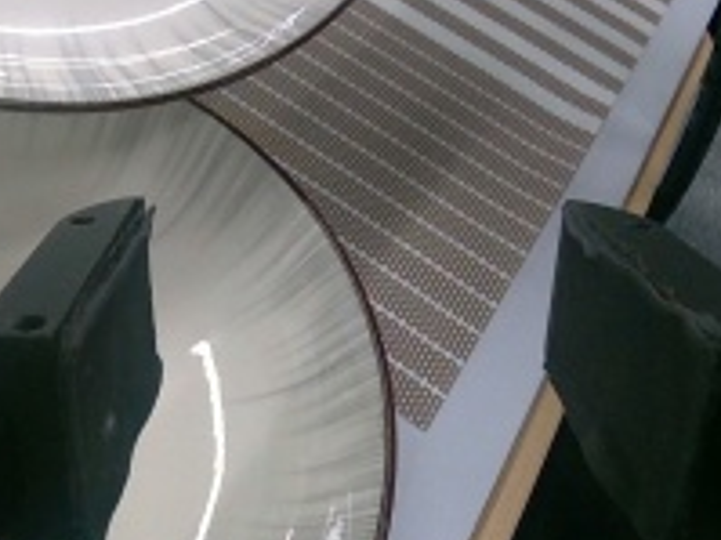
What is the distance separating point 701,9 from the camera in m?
0.388

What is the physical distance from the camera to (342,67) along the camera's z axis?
0.916 feet

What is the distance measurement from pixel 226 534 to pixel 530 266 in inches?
5.30

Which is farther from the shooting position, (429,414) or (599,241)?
(429,414)

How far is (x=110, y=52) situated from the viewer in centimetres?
16.0

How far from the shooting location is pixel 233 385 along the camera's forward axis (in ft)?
0.575

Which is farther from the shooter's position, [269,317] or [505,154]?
[505,154]

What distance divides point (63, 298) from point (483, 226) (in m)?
0.190

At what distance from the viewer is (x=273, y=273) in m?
0.181

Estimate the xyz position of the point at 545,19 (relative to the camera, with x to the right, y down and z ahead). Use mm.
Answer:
(78, -106, 339)

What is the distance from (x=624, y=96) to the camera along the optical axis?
32.4 cm

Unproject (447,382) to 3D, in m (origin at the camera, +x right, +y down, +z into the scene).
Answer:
(0.023, 0.030, 0.214)

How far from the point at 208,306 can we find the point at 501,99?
0.527 feet

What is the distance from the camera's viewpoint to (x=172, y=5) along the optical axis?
169 mm

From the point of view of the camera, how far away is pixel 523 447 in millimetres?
212

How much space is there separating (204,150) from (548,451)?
0.401 ft

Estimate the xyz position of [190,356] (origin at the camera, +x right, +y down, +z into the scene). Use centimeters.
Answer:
(-3.9, 2.0, 17.8)

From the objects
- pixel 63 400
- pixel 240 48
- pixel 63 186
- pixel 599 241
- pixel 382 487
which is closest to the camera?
pixel 63 400

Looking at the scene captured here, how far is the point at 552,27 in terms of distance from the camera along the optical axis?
33.7 cm

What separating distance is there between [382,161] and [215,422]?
0.116 metres

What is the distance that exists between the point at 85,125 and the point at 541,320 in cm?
14.1

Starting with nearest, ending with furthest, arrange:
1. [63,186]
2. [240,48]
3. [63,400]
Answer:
[63,400]
[240,48]
[63,186]
